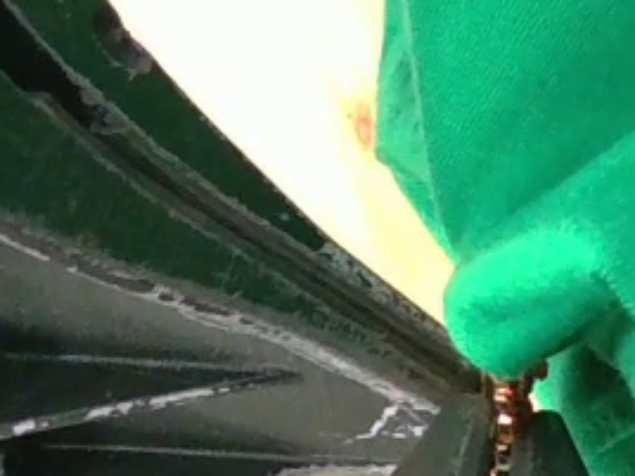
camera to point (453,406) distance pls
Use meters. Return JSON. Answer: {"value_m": 0.139}
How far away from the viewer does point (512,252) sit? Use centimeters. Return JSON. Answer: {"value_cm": 12.3}
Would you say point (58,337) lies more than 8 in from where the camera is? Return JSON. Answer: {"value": false}
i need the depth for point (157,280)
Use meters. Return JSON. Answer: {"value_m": 0.131}
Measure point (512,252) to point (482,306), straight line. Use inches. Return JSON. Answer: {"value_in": 0.3}
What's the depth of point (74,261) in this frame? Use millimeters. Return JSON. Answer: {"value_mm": 127}
